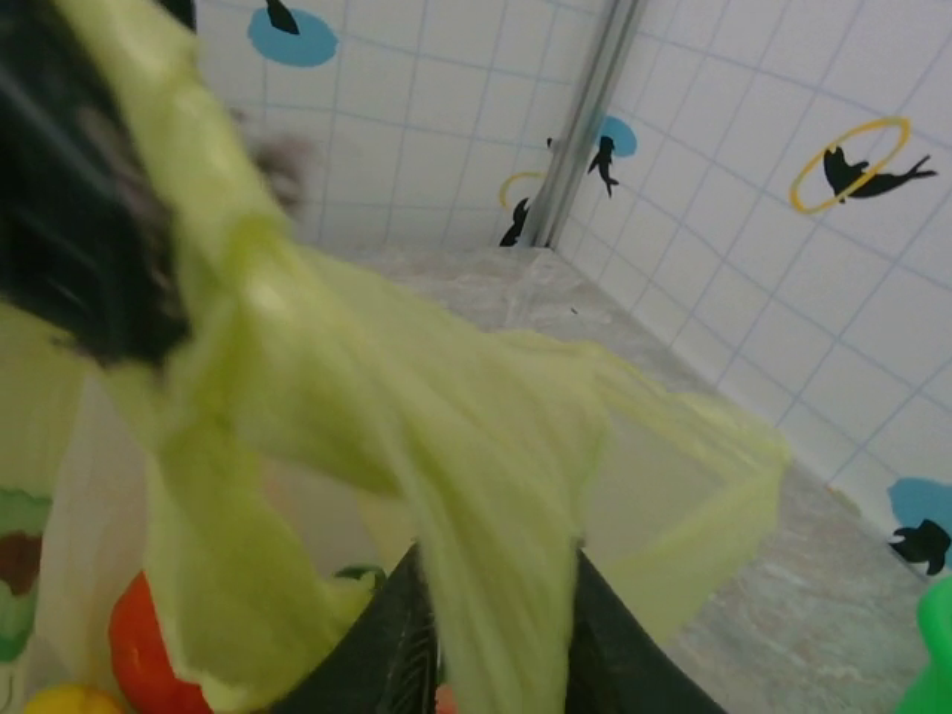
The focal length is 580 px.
Would lining up on the red-orange round fruit near (143, 673) mean heading right? Yes or no?
no
Check the wrist cam and decide if the hand goes up or down to aim at the red-orange round fruit near (143, 673).
down
how far till the fingertips are even with the red-orange round fruit near (143, 673)
about 81 millimetres
